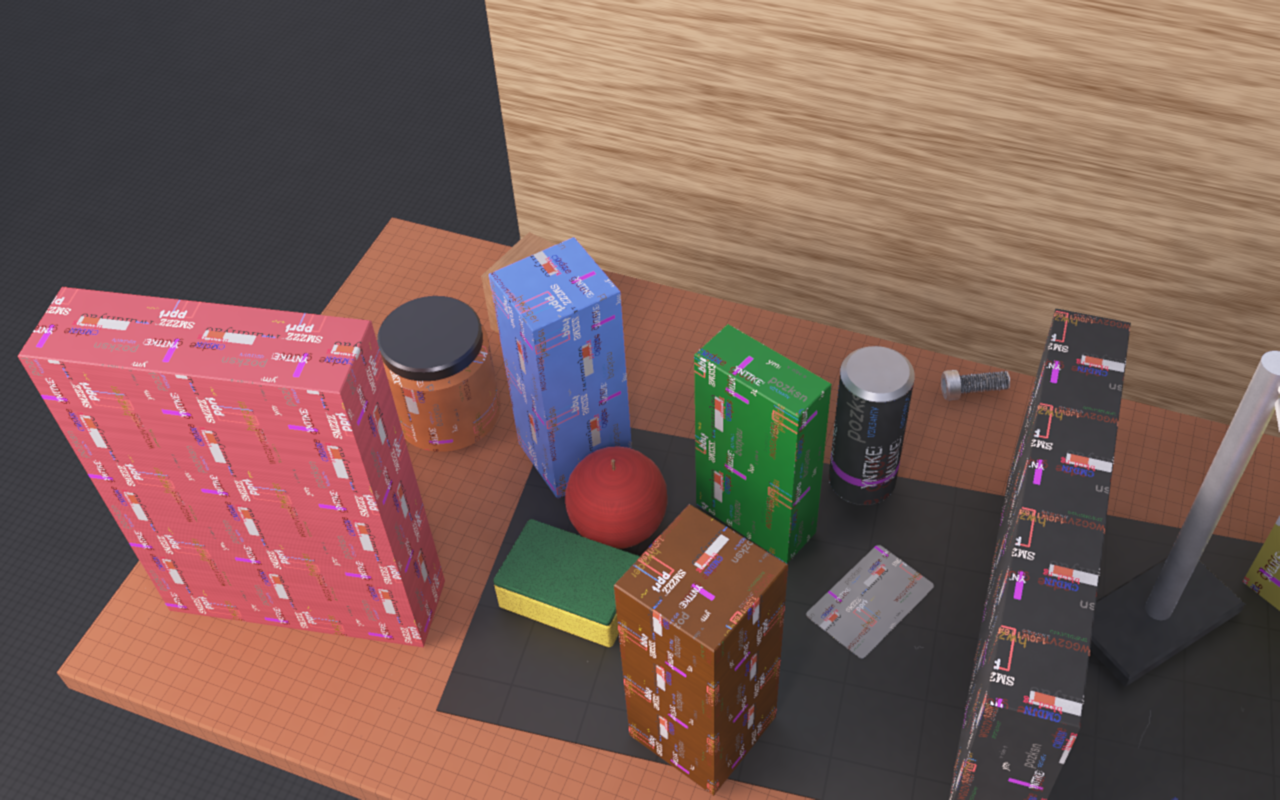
Question: distance from camera to the box located at [701, 645]? A rough figure will do.
Answer: Estimated at 75 centimeters.

Question: From where this photo was taken, how far away is the card located at [870, 601]? A rough figure will do.
Answer: Approximately 99 centimeters.

Question: The bolt located at [972, 383] or the spot at [706, 745], farther from camera?
Answer: Probably the bolt located at [972, 383].

Question: Quick one: the spot at [597, 576] or the spot at [128, 562], which is farther out from the camera?
Answer: The spot at [128, 562] is more distant.

Question: How far into the scene is the spot at [1062, 630], counting from the camera? A rough figure will do.
Answer: 76 centimeters from the camera.

Question: Estimate how far from the lens the spot at [425, 350] is. A rough figure will do.
Answer: The spot at [425, 350] sits about 103 centimeters away.

Question: Distance between the spot at [695, 142] and the box located at [701, 645] please
A rough figure will do.
Answer: Looks like 78 centimeters.

Question: Which is closer: the spot at [1002, 44], the spot at [695, 142]?
Answer: The closer one is the spot at [1002, 44].

